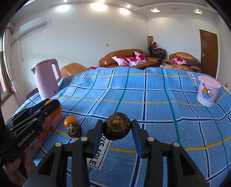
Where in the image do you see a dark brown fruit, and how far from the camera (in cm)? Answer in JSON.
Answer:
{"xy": [117, 126], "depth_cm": 10.8}

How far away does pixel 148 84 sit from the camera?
1.081 feet

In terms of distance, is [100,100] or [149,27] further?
[149,27]

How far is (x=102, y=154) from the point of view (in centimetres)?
14.0

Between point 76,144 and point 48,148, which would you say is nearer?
point 76,144

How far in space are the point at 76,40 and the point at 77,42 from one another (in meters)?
0.088

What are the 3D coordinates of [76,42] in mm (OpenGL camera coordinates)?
(-1059, 1488, -1820)

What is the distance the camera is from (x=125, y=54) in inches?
101.68

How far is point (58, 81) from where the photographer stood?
1.559 feet

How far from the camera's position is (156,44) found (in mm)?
3140

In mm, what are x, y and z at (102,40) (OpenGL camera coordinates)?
(-420, 1793, -2244)

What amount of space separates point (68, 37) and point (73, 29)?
0.963 ft

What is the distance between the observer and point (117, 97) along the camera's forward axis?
302 mm

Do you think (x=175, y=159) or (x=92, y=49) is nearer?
(x=175, y=159)

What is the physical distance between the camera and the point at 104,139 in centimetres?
16.9

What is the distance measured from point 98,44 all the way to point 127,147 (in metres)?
2.733

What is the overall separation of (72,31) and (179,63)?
3.372 metres

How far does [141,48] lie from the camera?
10.892 feet
